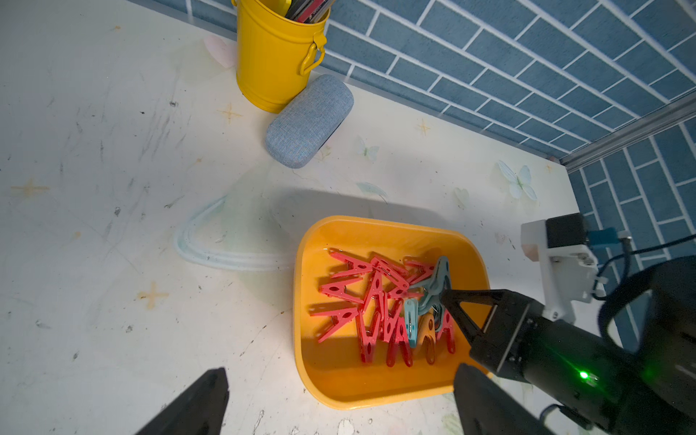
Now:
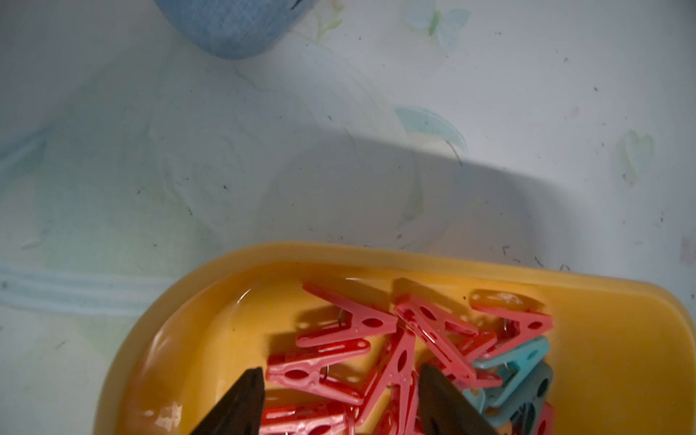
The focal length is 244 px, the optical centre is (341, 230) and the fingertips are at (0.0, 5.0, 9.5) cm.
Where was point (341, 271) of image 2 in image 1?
[347, 245]
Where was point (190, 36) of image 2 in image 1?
[283, 162]
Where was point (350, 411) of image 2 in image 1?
[359, 306]
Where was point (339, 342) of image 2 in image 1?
[349, 275]
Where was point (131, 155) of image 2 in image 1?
[256, 204]
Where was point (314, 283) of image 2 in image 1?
[334, 252]
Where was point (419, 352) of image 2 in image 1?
[384, 280]
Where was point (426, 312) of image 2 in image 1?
[384, 262]
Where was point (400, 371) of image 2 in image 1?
[377, 288]
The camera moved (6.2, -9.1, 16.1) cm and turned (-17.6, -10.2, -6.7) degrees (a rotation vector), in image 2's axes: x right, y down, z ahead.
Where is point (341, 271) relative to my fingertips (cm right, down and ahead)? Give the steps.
In image 1: (347, 245)
Lens distortion: small
Without the rotation = (347, 245) rotated by (17.6, 10.2, 6.7) degrees = (395, 172)
Disparity in y = 172 - 271 = -99 px
Pixels from centre = 172 - 230 = -58 px
Depth = (focal length * move down - pixels from centre * move ahead) / disparity = (244 * (-9.1) - (-58) * 16.1) / (-99) = (-2220.4 - (-933.8)) / (-99) = -1286.6 / (-99) = 13.0 cm
Right of the camera: about 0.0 cm
Down from the camera: about 2.0 cm
From the fingertips = (right, down, depth) - fingertips = (0.0, 2.0, 13.0) - (0.0, 5.0, 9.5) = (0.0, -3.0, 3.5) cm
Between the fingers? no
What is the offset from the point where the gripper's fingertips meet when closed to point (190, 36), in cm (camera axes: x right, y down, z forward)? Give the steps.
In image 1: (283, 162)
Lens distortion: small
Without the rotation = (283, 162) rotated by (17.6, 10.2, 6.7) degrees = (336, 69)
Disparity in x = 336 - 190 = 146 px
Pixels from centre = 336 - 341 = -5 px
Depth = (focal length * move right - pixels from centre * move ahead) / disparity = (244 * 6.2 - (-5) * 16.1) / 146 = (1512.8 - (-80.5)) / 146 = 1593.3 / 146 = 10.9 cm
Right of the camera: about -6.7 cm
Down from the camera: about -8.1 cm
From the fingertips = (right, down, depth) - fingertips = (-6.7, -8.1, 10.9) - (0.0, 5.0, 9.5) = (-6.7, -13.1, 1.4) cm
Between the fingers? no
